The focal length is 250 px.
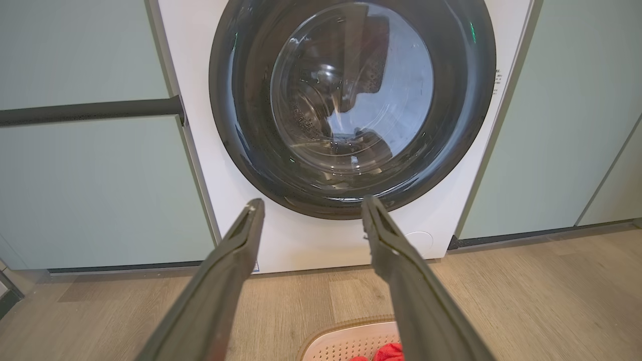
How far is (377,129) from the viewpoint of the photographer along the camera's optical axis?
1.650ft

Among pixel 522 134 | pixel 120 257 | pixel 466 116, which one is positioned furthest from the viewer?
pixel 120 257

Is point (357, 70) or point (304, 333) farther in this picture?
point (304, 333)

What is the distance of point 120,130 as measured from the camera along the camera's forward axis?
0.443m

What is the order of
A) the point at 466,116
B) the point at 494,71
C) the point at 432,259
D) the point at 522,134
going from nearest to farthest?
the point at 494,71 < the point at 466,116 < the point at 522,134 < the point at 432,259

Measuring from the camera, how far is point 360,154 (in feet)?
1.710

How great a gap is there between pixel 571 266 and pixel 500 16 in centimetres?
78.6

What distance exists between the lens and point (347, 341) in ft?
1.408

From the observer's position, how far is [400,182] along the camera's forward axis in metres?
0.518

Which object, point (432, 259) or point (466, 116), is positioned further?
point (432, 259)

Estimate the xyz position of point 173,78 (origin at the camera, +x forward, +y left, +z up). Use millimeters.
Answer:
(405, 246, 159)

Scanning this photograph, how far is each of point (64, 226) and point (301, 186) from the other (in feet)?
1.851

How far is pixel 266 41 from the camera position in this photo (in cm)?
37.8

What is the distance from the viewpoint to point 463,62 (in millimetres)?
410

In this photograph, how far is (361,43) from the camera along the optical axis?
41.7cm

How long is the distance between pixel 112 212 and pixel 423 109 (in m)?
0.695

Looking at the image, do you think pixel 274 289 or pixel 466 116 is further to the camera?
pixel 274 289

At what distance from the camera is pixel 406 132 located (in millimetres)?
494

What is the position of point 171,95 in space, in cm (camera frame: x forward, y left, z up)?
(42.0, 25.7, 13.7)

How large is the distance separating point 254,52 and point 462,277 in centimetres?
76.4

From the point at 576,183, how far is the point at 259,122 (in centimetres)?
86.9

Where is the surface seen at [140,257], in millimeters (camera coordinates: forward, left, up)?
(615, 459, -216)

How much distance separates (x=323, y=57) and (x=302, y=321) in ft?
1.900
